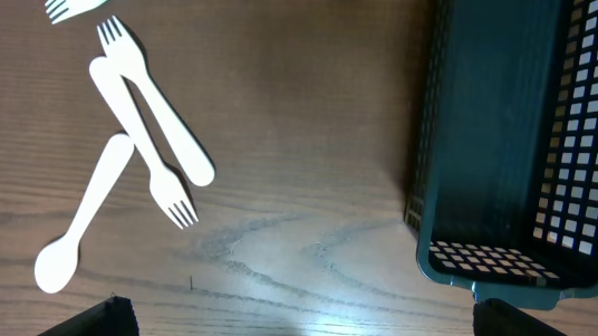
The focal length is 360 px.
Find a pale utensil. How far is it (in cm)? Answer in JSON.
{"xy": [57, 260], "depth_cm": 32.2}
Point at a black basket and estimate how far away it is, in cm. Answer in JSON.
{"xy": [540, 67], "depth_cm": 30.0}
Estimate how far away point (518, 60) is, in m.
0.300
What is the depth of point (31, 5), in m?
0.300
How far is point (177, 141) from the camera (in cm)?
31.1
